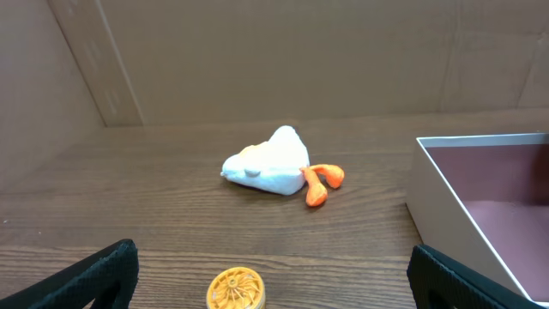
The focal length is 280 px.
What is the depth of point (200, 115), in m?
0.643
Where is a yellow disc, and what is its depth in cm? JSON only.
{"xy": [237, 287], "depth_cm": 24.5}
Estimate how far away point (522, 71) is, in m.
0.515
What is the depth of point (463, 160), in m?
0.308
